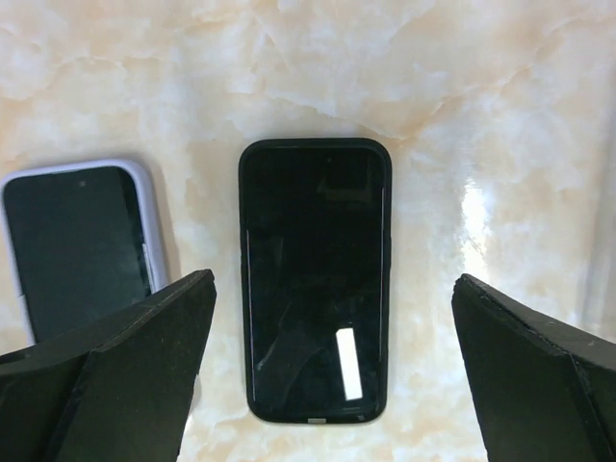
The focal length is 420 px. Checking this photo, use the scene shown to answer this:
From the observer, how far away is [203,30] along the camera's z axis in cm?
20.6

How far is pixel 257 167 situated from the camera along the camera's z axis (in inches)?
8.29

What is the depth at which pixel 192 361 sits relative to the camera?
0.427ft

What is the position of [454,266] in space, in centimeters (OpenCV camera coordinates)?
(7.9, 1.9, 21.9)

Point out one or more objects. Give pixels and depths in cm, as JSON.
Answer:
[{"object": "white case", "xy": [149, 208], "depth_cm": 21.4}]

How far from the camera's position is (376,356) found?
0.732ft

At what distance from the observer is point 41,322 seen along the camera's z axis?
221 mm

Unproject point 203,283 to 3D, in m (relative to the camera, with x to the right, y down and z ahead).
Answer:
(-0.034, 0.017, 0.139)

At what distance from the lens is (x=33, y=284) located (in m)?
0.218

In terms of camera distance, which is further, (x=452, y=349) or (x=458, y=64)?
(x=452, y=349)

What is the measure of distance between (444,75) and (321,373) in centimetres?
16.8

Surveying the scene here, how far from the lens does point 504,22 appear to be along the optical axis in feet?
0.650

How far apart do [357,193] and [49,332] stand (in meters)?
0.175

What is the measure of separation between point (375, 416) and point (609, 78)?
21.5cm

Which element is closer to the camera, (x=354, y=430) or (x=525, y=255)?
(x=525, y=255)

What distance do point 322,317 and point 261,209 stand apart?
6.5 centimetres

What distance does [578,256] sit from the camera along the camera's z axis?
214 mm
